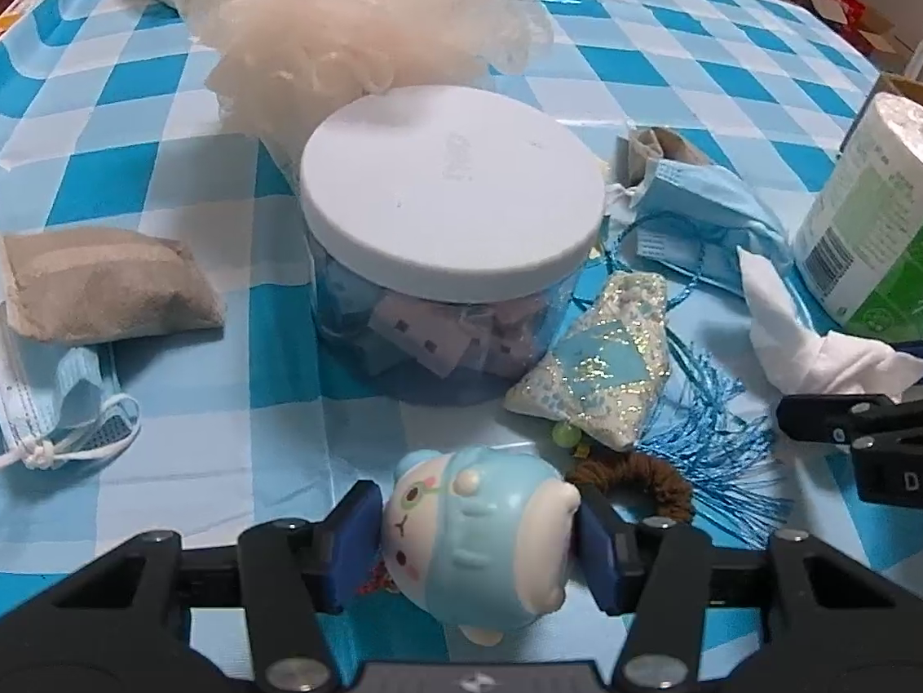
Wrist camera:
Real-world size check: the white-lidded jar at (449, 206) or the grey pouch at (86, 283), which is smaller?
the grey pouch
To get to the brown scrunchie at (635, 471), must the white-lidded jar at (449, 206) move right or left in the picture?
right
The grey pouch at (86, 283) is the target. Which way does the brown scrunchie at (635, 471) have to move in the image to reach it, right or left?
left
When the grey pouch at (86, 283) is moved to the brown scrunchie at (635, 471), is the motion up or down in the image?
down
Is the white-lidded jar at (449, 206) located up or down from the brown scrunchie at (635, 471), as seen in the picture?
up
